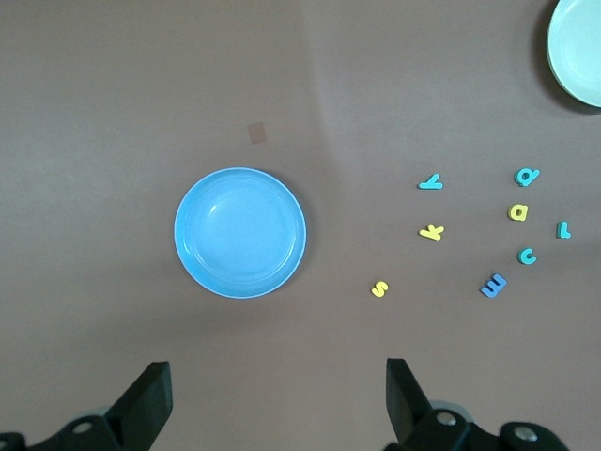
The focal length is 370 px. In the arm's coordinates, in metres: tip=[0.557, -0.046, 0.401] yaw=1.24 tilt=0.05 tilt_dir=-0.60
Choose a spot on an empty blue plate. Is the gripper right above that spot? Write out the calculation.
Empty blue plate: pixel (240, 233)
Where the gripper would land: (300, 235)
Error right in the image ≈ -0.092 m
Error up in the image ≈ 0.003 m
Image right, in the arm's axes = (cos(yaw), sin(yaw)) = (cos(1.24), sin(1.24)) = (0.325, 0.946)
Image up, in the arm's axes = (-sin(yaw), cos(yaw)) = (-0.946, 0.325)
Move = error right * image right + error up * image up = -0.092 * (0.325, 0.946) + 0.003 * (-0.946, 0.325) = (-0.033, -0.086) m
New position = tip + move = (0.557, -0.046) + (-0.033, -0.086) = (0.524, -0.132) m
Distance to move = sqrt((-0.033)^2 + (-0.086)^2) = 0.092 m
Lined up (within 0.02 m)? 0.092 >= 0.02, so no
